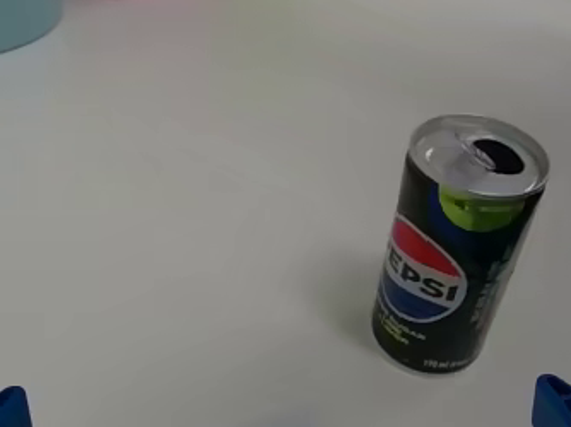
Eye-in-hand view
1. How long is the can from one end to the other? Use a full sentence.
The estimate for the length of the can is 4.4 inches.
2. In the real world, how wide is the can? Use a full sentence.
In reality, the can is 1.9 inches wide.
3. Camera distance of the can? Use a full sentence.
Measured from the camera, the can is 9.7 inches away.
